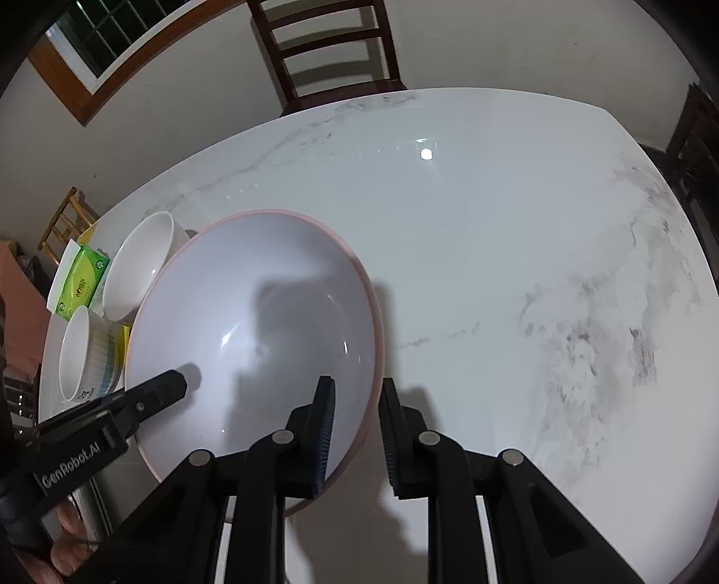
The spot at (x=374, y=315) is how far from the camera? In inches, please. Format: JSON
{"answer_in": 4.0}
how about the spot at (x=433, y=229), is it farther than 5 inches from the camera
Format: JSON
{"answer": true}
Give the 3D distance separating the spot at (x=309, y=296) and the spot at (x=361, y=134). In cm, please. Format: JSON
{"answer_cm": 21.5}
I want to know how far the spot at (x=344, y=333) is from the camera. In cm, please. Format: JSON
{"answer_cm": 16.1}
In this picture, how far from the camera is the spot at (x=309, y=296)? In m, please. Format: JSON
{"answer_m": 0.167}
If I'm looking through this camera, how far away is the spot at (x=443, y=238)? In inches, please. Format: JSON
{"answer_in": 7.6}
